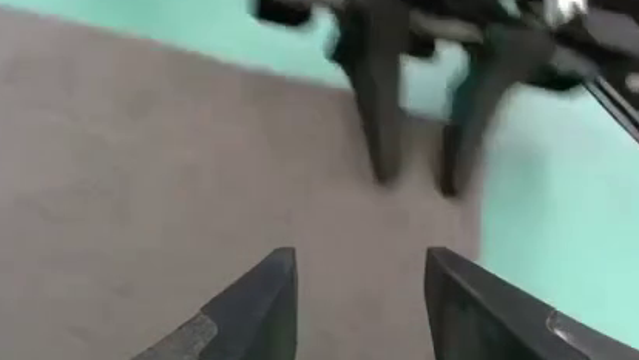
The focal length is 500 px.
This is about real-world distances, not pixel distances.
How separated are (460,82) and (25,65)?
0.863 feet

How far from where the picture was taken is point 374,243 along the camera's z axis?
0.705 feet

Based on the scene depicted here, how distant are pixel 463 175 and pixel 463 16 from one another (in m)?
0.078

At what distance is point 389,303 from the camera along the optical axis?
0.190 metres

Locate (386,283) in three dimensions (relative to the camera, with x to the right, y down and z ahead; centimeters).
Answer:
(2.7, 4.1, 19.8)

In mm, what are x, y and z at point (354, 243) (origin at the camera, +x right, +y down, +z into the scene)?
(15, 27, 213)

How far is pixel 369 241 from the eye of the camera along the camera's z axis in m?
0.215

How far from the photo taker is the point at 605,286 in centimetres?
20.5

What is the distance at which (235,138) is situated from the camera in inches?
10.52

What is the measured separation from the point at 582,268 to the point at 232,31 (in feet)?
0.920

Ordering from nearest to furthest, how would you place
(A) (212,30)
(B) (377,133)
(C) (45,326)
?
1. (C) (45,326)
2. (B) (377,133)
3. (A) (212,30)

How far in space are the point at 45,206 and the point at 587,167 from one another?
0.273 metres

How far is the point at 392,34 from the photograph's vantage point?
23.2cm

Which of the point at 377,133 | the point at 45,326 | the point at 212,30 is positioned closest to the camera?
the point at 45,326

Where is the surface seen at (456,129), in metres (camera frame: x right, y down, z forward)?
(0.066, -0.025, 0.242)

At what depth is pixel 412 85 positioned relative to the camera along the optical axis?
1.083 ft

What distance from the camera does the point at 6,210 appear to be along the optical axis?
0.210 meters

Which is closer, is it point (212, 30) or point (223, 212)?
point (223, 212)

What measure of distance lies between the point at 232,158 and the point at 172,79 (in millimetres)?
92

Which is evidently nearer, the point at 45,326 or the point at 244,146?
the point at 45,326

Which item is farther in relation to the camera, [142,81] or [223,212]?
[142,81]

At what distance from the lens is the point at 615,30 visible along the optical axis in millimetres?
249

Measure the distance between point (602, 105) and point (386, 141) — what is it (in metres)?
0.189
